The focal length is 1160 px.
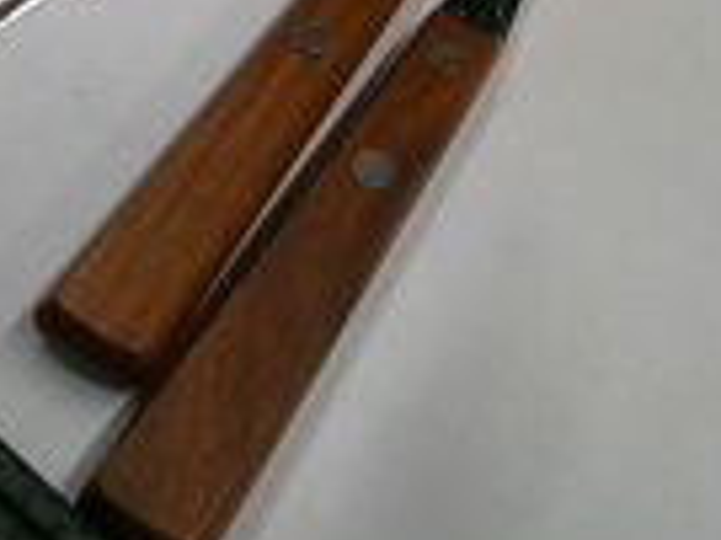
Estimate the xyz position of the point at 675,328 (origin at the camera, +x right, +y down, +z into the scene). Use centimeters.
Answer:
(4.4, 0.8, 17.6)

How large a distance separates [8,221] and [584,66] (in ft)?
0.330

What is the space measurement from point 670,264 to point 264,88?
66mm

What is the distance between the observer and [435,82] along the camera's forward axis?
0.177 metres

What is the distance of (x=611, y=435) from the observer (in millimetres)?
163

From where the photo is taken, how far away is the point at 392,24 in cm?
19.1

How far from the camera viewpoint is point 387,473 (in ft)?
0.496

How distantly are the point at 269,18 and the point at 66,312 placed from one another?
2.76 inches

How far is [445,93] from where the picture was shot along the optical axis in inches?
6.95

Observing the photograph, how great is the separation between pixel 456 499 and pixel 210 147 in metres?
0.056

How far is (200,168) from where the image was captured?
0.156 m

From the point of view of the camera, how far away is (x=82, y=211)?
159 millimetres

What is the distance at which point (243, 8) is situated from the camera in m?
0.188

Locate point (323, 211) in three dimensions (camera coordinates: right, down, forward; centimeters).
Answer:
(-0.5, -0.8, 15.7)

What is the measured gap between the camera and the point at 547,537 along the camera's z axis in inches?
6.02

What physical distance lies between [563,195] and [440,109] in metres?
0.024

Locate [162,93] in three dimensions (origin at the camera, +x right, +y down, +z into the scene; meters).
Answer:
(-0.030, -0.027, 0.174)
